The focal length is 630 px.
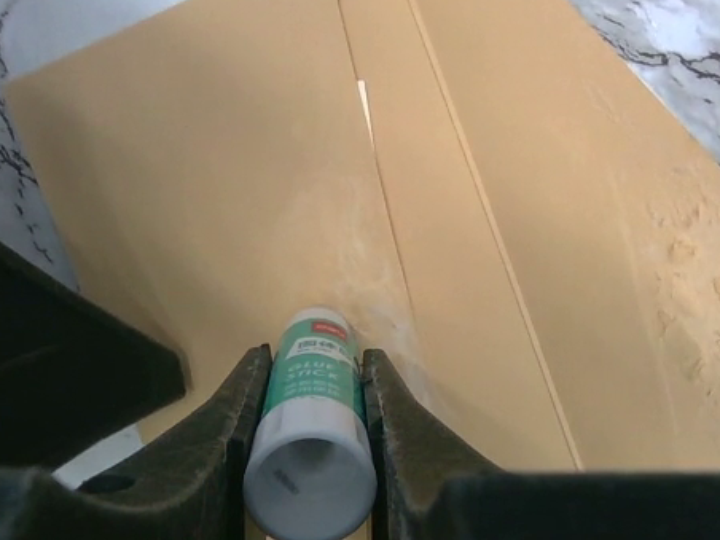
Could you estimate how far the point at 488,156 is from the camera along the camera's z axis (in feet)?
0.519

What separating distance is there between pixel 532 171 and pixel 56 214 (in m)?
0.128

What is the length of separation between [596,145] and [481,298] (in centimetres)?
4.7

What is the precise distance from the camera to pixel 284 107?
6.37 inches

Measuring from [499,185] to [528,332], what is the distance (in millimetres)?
38

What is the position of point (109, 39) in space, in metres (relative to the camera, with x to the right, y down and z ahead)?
(-0.067, -0.061, 0.165)

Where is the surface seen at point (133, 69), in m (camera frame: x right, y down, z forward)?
(-0.060, -0.053, 0.165)

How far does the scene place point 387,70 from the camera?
159 millimetres

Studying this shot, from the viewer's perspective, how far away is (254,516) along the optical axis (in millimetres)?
94

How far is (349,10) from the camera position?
6.26 inches

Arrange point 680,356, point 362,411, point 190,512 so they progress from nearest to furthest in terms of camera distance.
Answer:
1. point 190,512
2. point 362,411
3. point 680,356

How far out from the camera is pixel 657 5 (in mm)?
153

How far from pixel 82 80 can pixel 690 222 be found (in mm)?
162

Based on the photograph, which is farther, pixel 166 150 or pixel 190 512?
pixel 166 150

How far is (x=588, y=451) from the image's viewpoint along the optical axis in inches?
6.38

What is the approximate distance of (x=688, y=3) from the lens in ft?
0.499

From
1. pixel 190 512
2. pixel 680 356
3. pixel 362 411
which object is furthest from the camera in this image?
pixel 680 356

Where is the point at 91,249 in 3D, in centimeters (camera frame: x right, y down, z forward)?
(-7.4, -0.6, 17.0)

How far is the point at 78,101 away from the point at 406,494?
0.147m

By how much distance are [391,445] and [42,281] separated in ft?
0.283

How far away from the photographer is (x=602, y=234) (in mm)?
157

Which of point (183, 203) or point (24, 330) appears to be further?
point (183, 203)

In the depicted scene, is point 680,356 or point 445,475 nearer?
point 445,475
